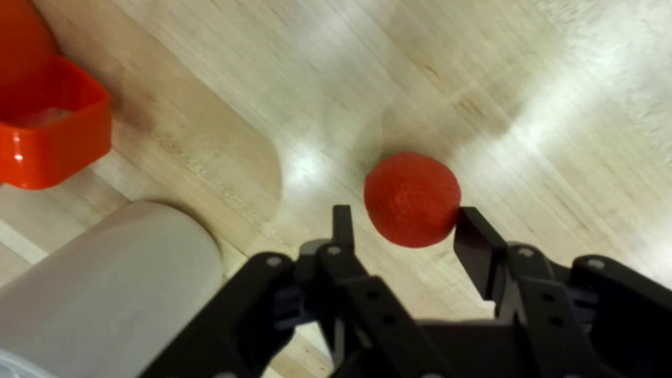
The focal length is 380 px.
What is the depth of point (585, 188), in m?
0.185
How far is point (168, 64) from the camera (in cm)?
19.7
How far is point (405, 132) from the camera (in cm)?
18.9
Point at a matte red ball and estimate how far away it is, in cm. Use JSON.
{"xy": [411, 187], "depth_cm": 15.9}
